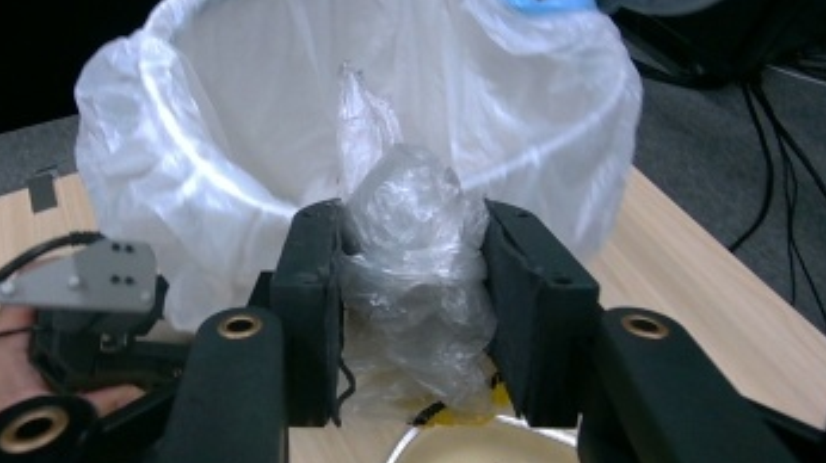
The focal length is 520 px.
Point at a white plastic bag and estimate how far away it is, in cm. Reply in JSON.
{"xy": [531, 158], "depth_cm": 19.3}
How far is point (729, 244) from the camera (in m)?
1.250
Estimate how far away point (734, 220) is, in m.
1.294
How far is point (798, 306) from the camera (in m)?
1.151
